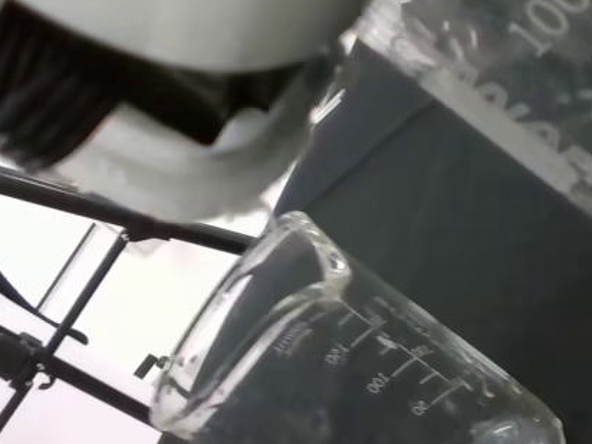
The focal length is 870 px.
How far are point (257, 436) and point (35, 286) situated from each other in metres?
3.368

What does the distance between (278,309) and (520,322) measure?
122mm

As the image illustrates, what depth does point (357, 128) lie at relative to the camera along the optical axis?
65.3 centimetres

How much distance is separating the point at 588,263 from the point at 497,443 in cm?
8.7

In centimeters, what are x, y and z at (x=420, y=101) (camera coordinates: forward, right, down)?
(56.6, 8.0, -7.8)

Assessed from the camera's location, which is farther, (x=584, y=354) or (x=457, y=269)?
(x=457, y=269)

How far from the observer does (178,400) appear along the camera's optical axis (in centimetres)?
22.4

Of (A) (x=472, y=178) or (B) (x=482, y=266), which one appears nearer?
(B) (x=482, y=266)

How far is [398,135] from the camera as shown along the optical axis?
1.824 ft

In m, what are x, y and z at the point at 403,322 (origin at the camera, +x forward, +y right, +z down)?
(0.221, 0.027, 0.026)

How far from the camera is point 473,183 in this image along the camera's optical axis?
411mm

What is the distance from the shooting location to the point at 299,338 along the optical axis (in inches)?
8.11

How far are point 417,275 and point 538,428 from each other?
6.51 inches

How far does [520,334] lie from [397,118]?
308 mm

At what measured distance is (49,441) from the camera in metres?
2.186

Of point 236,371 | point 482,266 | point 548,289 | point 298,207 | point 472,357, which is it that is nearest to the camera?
point 236,371

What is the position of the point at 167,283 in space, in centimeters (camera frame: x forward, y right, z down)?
(259.0, -37.3, 18.1)

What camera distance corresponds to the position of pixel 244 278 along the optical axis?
0.238m

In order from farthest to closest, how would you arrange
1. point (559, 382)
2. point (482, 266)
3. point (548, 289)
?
1. point (482, 266)
2. point (548, 289)
3. point (559, 382)

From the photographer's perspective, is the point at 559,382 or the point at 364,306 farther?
the point at 559,382

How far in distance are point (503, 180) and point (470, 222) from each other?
2.4 cm

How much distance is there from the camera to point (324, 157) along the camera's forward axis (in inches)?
26.91

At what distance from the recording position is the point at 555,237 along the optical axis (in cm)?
31.5
